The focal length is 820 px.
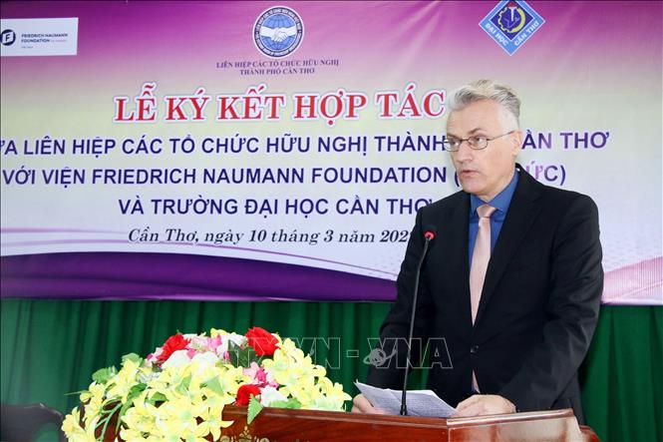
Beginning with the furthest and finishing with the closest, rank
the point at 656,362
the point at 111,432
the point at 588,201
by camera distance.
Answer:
1. the point at 656,362
2. the point at 588,201
3. the point at 111,432

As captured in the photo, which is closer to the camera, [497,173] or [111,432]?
[111,432]

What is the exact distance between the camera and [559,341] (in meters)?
2.09

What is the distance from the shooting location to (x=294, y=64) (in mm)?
4141

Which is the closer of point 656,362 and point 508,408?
point 508,408

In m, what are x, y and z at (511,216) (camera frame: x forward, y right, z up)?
(2.39, 0.53, 0.01)

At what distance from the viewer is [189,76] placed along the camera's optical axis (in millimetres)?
4230

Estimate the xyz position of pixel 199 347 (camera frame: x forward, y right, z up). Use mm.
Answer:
(1732, -279, -268)

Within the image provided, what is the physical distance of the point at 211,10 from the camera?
4266 mm

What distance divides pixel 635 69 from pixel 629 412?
1.58 meters

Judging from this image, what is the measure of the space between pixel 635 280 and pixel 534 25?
4.21 feet

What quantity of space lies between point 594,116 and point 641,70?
11.7 inches

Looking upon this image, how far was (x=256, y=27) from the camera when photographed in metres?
4.23

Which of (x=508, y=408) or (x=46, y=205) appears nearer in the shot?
(x=508, y=408)

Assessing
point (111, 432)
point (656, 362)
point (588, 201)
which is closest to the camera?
point (111, 432)

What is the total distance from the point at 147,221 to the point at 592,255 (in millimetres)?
2475

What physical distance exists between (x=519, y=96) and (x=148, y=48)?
1.93 meters

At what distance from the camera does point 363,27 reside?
4.07m

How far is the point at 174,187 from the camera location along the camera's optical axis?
411 centimetres

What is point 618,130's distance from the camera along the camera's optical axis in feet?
12.2

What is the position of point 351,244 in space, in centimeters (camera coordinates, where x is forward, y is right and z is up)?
(389, 9, -11)

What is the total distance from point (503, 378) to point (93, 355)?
2.70 metres

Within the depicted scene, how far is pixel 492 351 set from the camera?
2.29m
